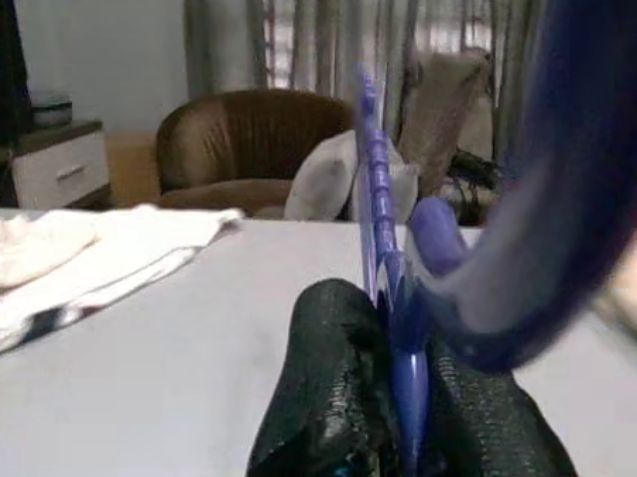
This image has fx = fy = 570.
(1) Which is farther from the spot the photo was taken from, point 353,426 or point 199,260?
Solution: Looks like point 199,260.
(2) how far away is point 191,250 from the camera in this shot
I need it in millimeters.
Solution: Point 191,250 sits about 581 millimeters away.
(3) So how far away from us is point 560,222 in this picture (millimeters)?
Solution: 69 millimeters from the camera.
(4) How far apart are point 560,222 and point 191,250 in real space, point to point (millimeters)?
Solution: Around 535 millimeters, point to point.
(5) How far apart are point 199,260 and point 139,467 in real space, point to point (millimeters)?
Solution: I'd say 294 millimeters.
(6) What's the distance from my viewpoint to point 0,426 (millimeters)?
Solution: Roughly 329 millimeters from the viewpoint.
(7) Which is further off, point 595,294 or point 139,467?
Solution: Looks like point 139,467.
